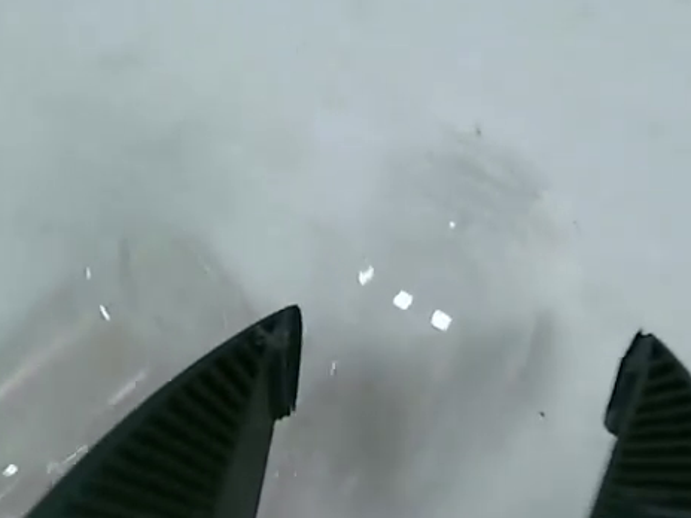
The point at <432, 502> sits 172 mm from the camera.
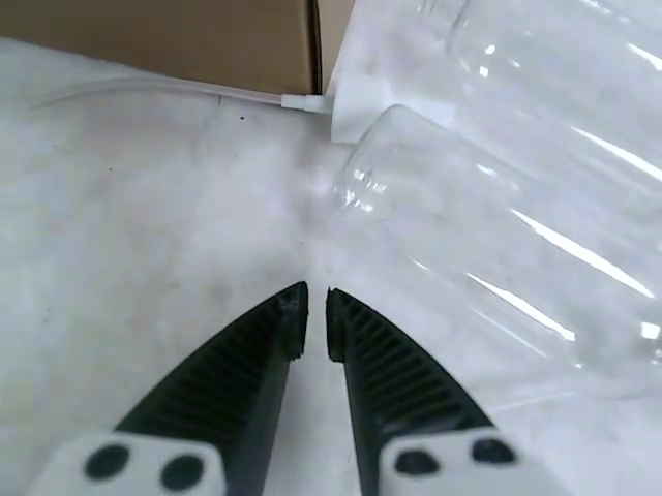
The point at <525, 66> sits 178 mm from the camera.
